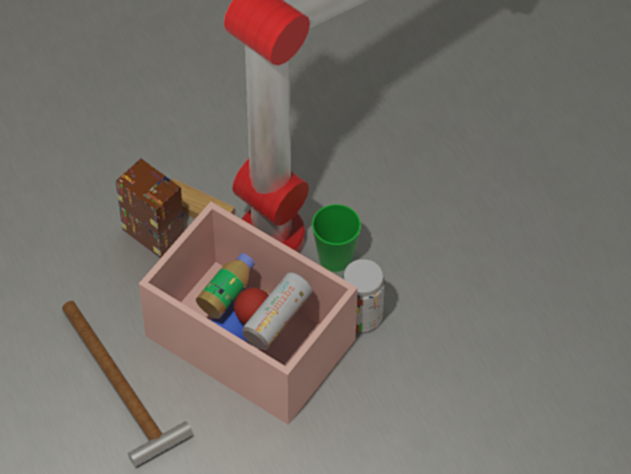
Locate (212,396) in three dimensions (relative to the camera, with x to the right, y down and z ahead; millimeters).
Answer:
(-174, 269, 3335)

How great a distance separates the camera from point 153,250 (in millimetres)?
3482

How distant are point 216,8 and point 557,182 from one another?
2.454 feet

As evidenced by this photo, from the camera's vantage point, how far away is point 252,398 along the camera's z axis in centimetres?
331.5

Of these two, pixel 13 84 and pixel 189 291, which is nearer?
pixel 189 291

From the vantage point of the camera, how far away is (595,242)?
350.9 cm

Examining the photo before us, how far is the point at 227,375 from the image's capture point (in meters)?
3.31

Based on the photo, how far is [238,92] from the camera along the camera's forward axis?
145.24 inches

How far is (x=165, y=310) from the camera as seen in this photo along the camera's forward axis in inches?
128.77

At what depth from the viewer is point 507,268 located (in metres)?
3.48

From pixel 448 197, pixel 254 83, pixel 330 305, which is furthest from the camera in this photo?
pixel 448 197

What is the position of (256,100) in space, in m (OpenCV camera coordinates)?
(-0.093, -0.216, 3.122)

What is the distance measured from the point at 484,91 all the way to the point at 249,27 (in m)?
0.83

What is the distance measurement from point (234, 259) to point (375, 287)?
277 millimetres

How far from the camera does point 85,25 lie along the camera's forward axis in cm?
377.6

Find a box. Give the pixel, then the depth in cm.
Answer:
(150,207), 336.5 cm

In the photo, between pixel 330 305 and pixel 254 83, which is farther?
pixel 330 305

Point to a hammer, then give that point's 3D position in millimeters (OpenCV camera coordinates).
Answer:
(127, 394), at (-314, 263, 3307)

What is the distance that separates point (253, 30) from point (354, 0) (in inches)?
8.26
